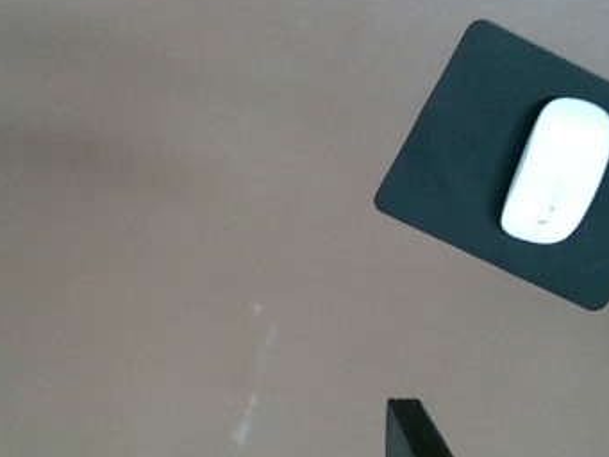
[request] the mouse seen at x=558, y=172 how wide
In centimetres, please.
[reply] 6.1cm
